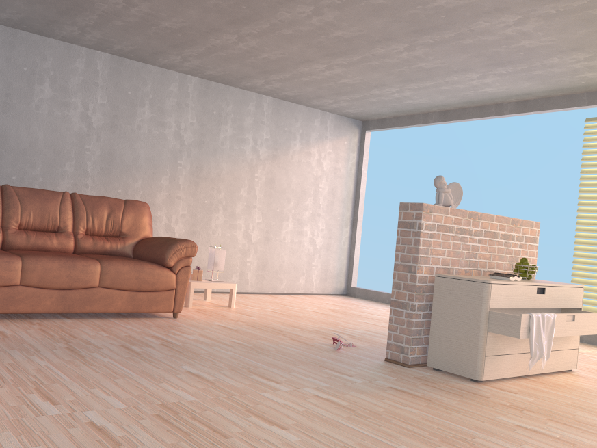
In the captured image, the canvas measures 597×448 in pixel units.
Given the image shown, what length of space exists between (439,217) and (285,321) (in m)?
1.99

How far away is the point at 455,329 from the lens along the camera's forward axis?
3747mm

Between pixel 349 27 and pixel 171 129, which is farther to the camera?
pixel 171 129

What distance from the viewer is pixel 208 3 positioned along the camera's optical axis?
181 inches

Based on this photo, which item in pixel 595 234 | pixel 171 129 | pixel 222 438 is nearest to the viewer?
pixel 222 438

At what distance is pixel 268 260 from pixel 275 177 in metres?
1.06

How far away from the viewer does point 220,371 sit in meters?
3.29

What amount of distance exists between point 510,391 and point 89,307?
2973mm

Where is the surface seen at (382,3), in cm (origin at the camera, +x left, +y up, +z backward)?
(-60, 157, -431)

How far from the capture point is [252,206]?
294 inches

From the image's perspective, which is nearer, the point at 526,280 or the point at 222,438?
the point at 222,438

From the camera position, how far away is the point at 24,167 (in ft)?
19.1

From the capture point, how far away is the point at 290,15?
4709 millimetres

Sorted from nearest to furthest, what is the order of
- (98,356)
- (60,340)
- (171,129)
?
(98,356) < (60,340) < (171,129)

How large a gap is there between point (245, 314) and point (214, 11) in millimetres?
2657

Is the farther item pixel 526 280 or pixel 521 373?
pixel 526 280

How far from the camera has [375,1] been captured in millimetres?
4294

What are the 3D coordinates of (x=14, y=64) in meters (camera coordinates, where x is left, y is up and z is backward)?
(2.69, 1.51, -5.72)

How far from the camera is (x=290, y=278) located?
7.90m

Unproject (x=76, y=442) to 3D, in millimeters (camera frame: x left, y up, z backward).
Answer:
(754, -742, -2054)

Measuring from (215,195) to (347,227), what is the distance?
7.13 ft

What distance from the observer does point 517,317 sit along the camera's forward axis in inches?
137

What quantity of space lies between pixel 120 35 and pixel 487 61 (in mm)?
3362
